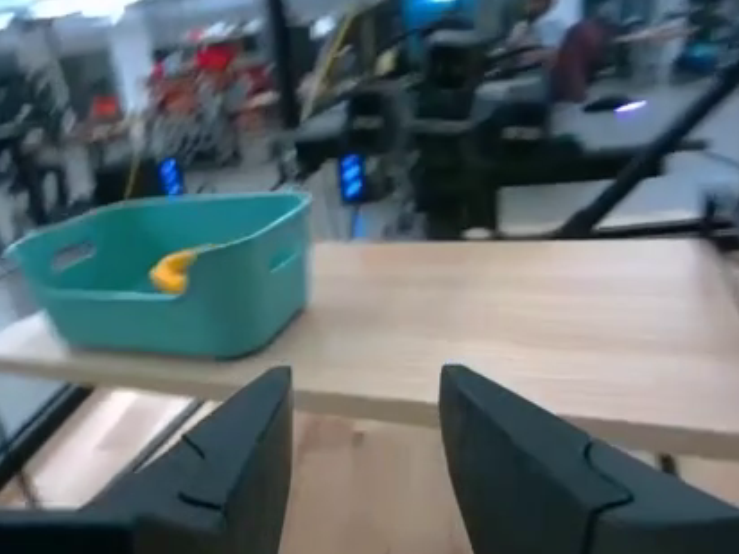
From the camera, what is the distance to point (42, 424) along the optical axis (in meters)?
0.487

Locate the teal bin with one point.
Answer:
[178,278]

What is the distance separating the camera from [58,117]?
3.352 m

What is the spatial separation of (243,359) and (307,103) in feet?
3.385

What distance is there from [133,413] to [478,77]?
44.4 cm

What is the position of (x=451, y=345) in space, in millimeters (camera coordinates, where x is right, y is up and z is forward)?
(36, -31, 269)

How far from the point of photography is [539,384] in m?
0.233

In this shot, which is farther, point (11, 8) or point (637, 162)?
point (11, 8)

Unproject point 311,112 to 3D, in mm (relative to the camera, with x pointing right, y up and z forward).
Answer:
(-127, 353, 1242)

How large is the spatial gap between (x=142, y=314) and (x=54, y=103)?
3.688 metres

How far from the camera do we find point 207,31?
364.3 cm

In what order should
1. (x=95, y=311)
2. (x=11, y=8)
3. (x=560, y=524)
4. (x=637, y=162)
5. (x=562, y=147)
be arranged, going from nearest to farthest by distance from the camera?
1. (x=560, y=524)
2. (x=95, y=311)
3. (x=637, y=162)
4. (x=562, y=147)
5. (x=11, y=8)

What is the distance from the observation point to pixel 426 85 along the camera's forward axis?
0.557 metres

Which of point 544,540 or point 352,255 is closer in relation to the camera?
point 544,540

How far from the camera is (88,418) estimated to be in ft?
1.676

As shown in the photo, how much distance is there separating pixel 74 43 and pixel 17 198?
3.218ft

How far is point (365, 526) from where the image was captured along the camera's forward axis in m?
0.346

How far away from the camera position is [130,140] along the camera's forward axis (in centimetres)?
358.3
